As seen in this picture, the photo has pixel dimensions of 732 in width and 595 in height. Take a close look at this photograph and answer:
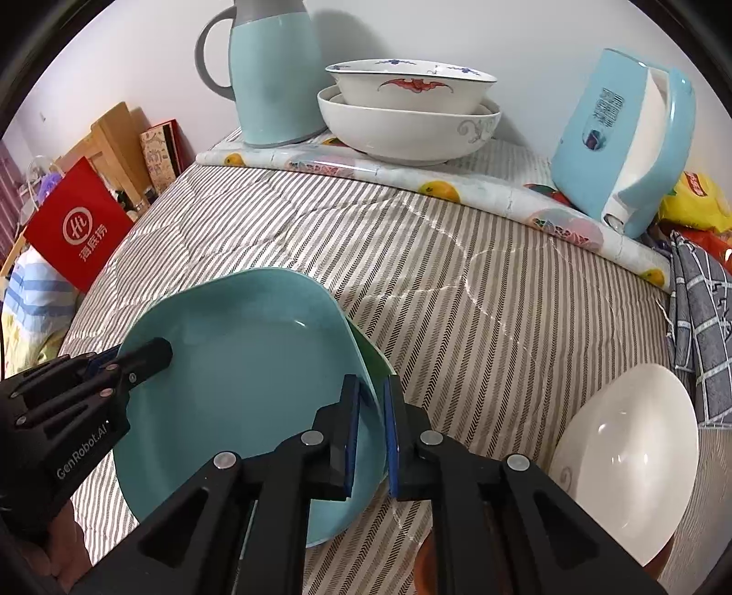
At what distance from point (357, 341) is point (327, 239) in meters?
0.12

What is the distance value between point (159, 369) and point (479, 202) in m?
0.27

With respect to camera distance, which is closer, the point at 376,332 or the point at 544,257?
the point at 376,332

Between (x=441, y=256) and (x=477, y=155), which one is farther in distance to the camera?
(x=477, y=155)

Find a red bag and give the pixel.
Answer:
(77, 228)

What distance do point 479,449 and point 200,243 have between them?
0.29 m

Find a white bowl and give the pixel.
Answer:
[627,466]

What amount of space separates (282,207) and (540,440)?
28.4 centimetres

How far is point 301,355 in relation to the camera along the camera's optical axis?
0.15 m

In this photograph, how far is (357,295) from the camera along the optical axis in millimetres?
195

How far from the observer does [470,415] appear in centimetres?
15.2

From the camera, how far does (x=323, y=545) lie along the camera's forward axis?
0.381 feet

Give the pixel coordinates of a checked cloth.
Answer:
[700, 330]

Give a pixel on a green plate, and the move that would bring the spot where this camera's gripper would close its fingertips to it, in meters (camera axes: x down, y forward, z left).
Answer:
[372,356], offset (-0.015, 0.005, 0.001)

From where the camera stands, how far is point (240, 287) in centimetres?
15.2

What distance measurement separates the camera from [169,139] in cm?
45.6

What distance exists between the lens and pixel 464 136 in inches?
7.86

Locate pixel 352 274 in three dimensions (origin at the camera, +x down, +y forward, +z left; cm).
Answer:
(-2.7, 20.4, 1.4)

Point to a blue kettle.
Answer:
(627,137)

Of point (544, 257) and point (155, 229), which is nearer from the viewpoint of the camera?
point (544, 257)

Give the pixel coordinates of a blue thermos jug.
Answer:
(274, 77)

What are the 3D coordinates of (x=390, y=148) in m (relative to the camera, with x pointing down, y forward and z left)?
(-0.145, 0.220, -0.017)

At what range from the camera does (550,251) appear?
211mm
